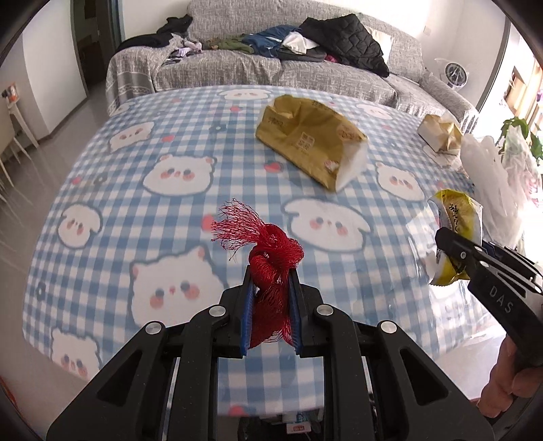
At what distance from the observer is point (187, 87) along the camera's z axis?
2.631ft

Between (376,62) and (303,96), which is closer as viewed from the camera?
(303,96)

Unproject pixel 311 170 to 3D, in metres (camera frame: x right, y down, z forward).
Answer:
(0.055, -0.069, 0.266)

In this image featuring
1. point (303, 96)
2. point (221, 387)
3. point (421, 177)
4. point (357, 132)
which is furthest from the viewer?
point (303, 96)

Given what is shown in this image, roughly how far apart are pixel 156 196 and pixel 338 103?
1.458ft

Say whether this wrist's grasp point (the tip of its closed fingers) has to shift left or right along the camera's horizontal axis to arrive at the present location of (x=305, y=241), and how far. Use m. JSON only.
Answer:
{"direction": "right", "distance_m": 0.038}

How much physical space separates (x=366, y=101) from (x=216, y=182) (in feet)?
1.630

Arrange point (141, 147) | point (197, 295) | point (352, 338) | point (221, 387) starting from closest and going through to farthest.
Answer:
1. point (352, 338)
2. point (221, 387)
3. point (197, 295)
4. point (141, 147)

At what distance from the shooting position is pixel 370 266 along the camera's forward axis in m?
0.208

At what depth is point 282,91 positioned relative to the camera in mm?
432

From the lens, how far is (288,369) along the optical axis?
0.485 feet

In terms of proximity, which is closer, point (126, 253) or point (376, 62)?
point (126, 253)

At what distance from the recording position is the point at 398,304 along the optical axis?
18.5cm

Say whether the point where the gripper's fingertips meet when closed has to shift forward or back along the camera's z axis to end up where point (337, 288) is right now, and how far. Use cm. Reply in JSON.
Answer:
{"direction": "forward", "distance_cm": 6.2}

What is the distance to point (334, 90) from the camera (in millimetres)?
861

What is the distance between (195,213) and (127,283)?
11.0cm

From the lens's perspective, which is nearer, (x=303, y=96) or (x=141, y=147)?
(x=141, y=147)

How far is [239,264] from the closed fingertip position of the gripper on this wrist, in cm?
7.4

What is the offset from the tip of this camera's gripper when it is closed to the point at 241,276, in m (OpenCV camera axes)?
(-0.026, 0.016, 0.062)

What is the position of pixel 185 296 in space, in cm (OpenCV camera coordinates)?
(-7.8, 6.9, 17.5)

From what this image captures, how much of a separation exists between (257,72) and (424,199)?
882mm

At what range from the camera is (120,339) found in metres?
0.140

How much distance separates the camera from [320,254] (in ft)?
0.694

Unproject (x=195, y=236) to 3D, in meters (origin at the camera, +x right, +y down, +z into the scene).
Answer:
(-0.078, 0.014, 0.210)

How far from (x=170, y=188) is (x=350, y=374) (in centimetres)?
26.2

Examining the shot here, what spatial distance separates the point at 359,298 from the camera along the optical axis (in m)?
0.188

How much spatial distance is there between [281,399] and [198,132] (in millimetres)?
374
